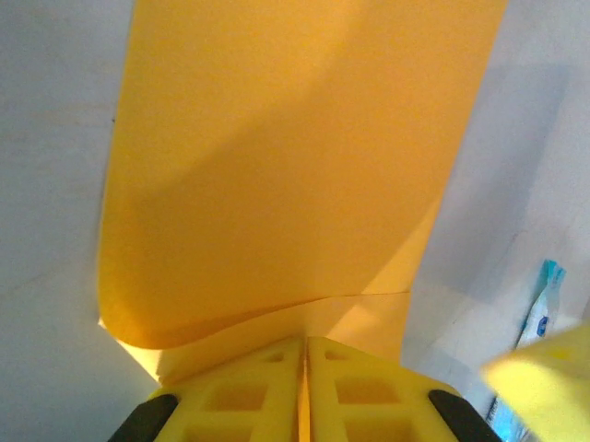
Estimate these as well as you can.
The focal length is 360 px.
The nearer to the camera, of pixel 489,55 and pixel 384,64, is pixel 384,64.
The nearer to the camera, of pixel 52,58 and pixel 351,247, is pixel 52,58.
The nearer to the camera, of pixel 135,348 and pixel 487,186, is pixel 135,348.
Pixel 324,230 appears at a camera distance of 8.8 cm.
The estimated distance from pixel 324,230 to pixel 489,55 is 8.4 cm.
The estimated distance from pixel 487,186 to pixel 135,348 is 13.8 cm.
